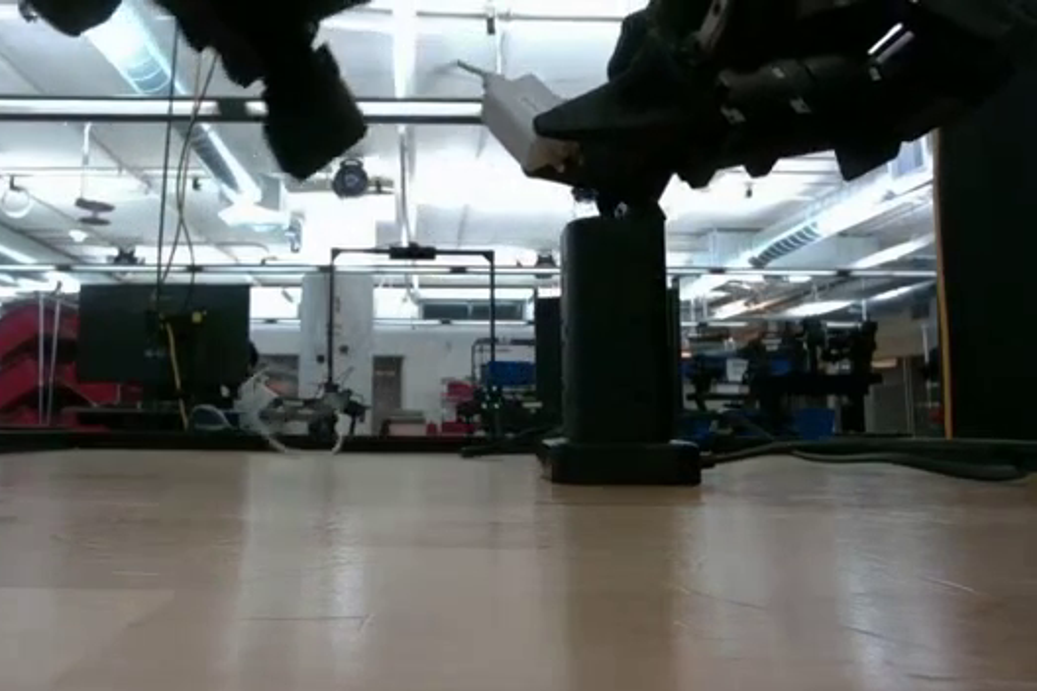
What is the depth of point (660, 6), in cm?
36.9
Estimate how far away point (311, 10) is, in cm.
38.0
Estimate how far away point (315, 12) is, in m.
0.381
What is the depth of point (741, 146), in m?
0.353
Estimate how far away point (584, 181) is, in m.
0.362
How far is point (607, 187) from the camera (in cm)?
36.5
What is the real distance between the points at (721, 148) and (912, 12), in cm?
12.6
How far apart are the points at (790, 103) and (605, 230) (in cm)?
12.8
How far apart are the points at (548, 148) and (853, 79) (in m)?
0.171
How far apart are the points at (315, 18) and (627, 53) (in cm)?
19.3
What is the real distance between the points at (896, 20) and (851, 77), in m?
0.038
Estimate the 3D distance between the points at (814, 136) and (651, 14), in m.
0.117
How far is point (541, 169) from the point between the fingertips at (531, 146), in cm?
1.5
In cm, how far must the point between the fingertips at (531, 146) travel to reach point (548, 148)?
1.6
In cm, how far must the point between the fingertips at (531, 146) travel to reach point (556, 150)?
2.0
